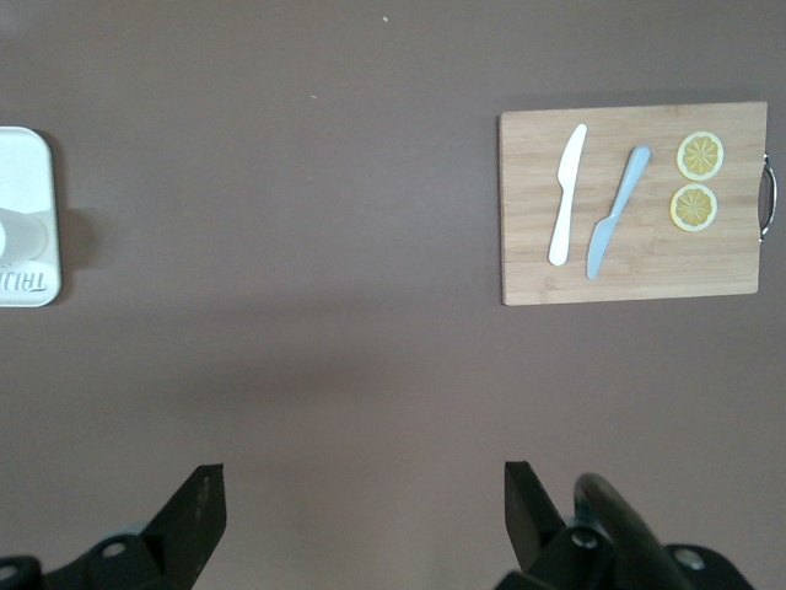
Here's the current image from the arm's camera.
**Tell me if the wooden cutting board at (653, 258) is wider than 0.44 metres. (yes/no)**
No

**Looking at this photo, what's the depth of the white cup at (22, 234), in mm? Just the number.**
575

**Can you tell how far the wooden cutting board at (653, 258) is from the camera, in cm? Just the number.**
60.0

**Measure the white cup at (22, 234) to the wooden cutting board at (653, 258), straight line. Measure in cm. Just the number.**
78.5

